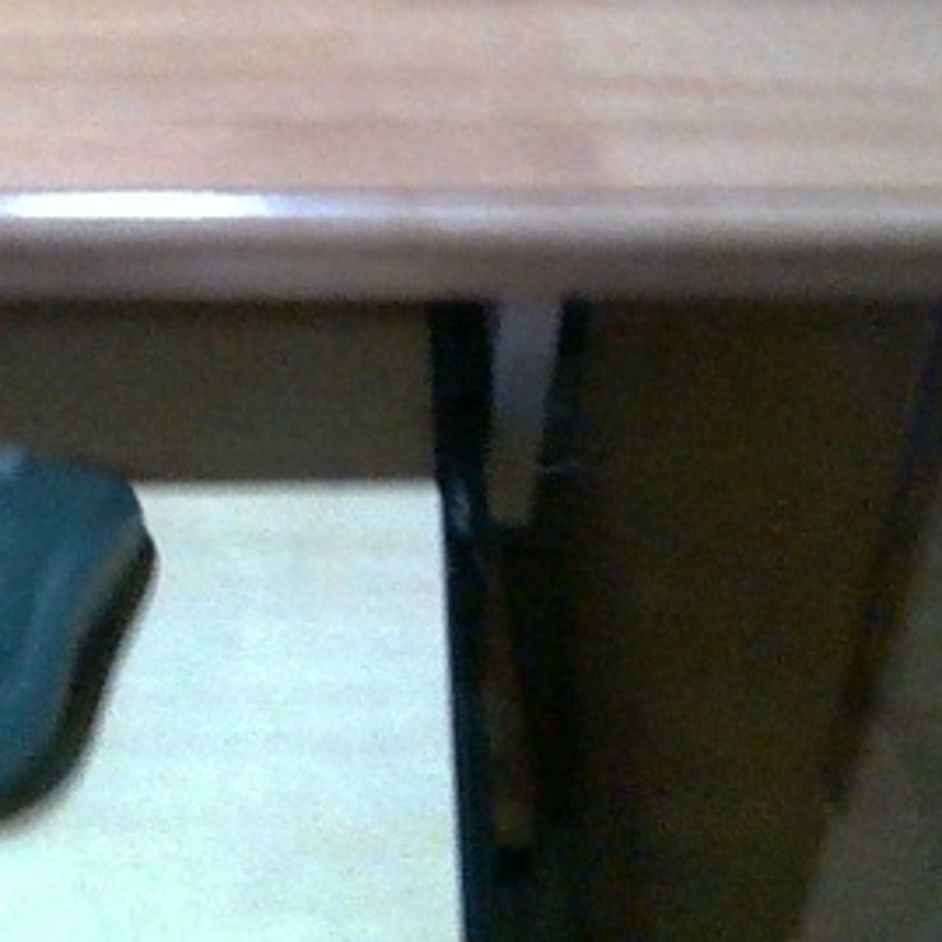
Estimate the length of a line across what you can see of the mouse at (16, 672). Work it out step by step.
Physical size ≈ 7.8 cm
Opposite edges: (8, 446), (22, 806)
Size in pixels = √((22 - 8)² + (806 - 446)²) = 360 px
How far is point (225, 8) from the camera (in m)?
0.403
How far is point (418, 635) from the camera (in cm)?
29.8
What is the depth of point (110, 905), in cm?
24.5
